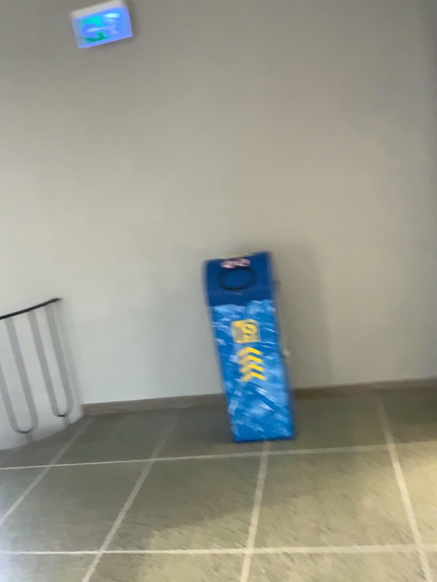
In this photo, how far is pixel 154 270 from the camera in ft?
10.9

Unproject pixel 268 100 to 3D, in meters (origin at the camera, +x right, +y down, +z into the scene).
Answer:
(0.30, -1.14, 2.92)

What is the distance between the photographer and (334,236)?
303 centimetres

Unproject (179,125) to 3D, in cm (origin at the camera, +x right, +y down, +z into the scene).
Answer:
(-25, -104, 306)

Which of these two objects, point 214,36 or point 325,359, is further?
point 325,359

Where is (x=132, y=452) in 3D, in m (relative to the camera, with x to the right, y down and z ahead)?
(-0.54, 1.00, 2.98)

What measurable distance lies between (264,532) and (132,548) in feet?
1.94

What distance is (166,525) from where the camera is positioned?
7.41 feet

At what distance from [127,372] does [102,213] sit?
117cm

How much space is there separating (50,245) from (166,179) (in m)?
0.98

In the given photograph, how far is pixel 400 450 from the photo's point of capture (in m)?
2.53

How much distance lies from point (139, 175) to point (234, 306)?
1.16m

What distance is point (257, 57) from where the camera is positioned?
2871 millimetres

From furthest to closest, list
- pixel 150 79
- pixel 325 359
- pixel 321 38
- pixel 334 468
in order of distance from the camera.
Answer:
pixel 325 359, pixel 150 79, pixel 321 38, pixel 334 468

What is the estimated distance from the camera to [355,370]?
127 inches

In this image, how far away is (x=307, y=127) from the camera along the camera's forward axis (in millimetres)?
2906

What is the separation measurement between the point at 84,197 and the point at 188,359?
133 cm

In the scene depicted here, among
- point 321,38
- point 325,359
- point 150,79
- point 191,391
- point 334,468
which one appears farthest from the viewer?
point 191,391

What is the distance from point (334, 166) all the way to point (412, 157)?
17.3 inches

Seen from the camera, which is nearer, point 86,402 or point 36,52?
point 36,52

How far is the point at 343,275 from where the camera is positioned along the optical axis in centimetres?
308

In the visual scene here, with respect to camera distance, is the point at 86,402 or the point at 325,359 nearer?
the point at 325,359

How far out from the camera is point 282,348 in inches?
129
